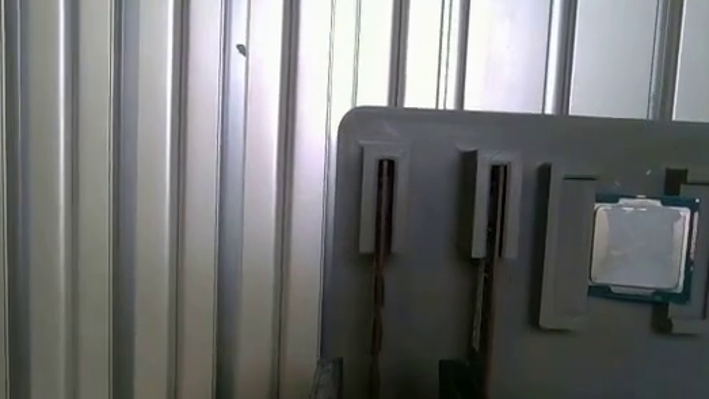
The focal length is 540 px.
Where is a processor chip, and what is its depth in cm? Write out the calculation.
Location: (643, 234)
Endpoints: (640, 300), (647, 197)
Size in the image = √((647 − 640)² + (300 − 197)²) = 103 px
Real size ≈ 3.7 cm
Depth = focal length × real size / size in the image = 540 × 3.7 / 103 = 19.4 cm
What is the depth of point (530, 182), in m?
0.188
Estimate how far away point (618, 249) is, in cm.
18.7
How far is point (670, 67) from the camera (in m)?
0.195
